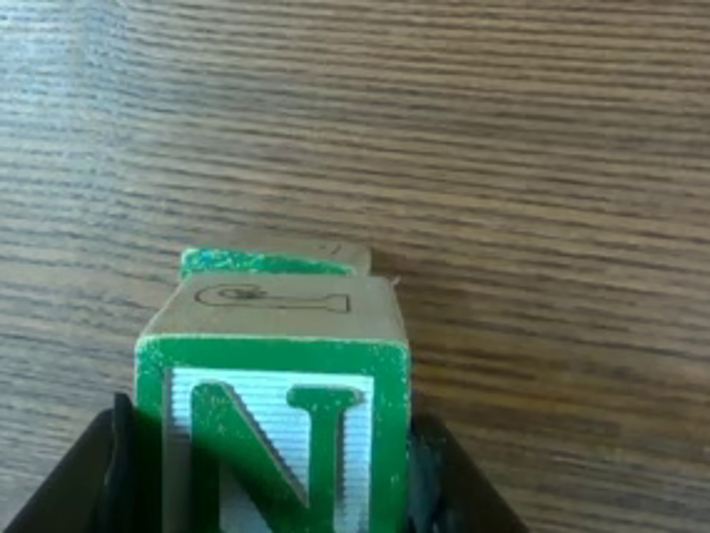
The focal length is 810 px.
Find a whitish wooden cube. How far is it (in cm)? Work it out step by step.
Position in the image: (272, 349)
Edges: (141, 428), (405, 439)
Span in the image = √((405 - 141)² + (439 - 428)²) = 264 px
Actual span ≈ 2.9 cm
Distance from the camera = focal length × actual span / span in the image = 810 × 2.9 / 264 = 8.9 cm
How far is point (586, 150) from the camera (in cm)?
15.7
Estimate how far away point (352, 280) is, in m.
0.117
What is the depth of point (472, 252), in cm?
16.1
